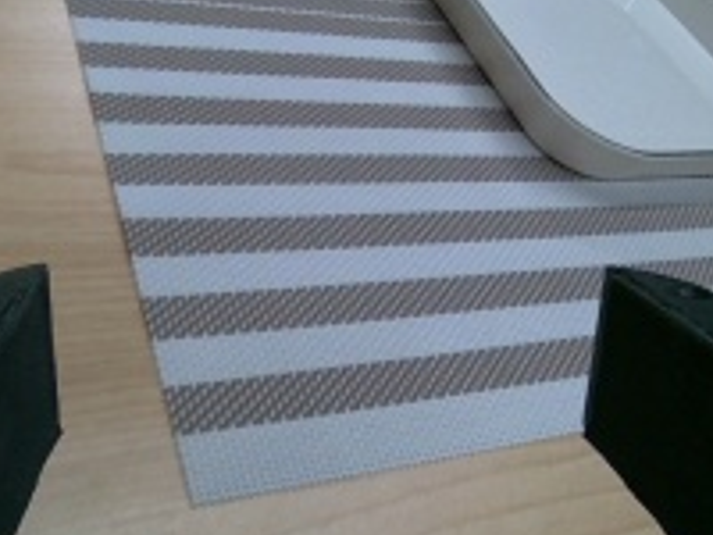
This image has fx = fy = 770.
| dist the mat at (500,183) to the dish at (622,41) | 14.4 cm. |
| distance from camera to the dish at (622,41) | 35.5 cm. |
| the spot at (383,55)–the spot at (386,287) distance | 10.4 cm. |
| the mat at (500,183) camera distance | 25.1 cm. |
